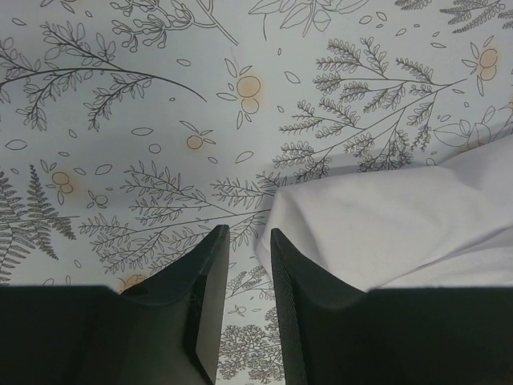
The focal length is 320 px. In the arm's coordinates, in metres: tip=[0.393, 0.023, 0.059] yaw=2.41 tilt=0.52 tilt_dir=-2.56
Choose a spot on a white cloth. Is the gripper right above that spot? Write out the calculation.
White cloth: at (426, 226)
Spot straight below the gripper: (237, 196)
Gap right in the picture ≈ 0.111 m
Gap up in the picture ≈ -0.013 m
Picture right, in the arm's axes = (cos(yaw), sin(yaw)) = (cos(2.41), sin(2.41)) = (-0.744, 0.668)
Picture up, in the arm's axes = (-sin(yaw), cos(yaw)) = (-0.668, -0.744)
Move = gap right × picture right + gap up × picture up = 0.111 × (-0.744, 0.668) + (-0.013) × (-0.668, -0.744) = (-0.074, 0.084) m
New position = tip + move = (0.393, 0.023) + (-0.074, 0.084) = (0.319, 0.107) m
Distance to move = √((-0.074)² + 0.084²) = 0.112 m
Lined up (within 0.02 m)? 0.112 ≥ 0.02, so no
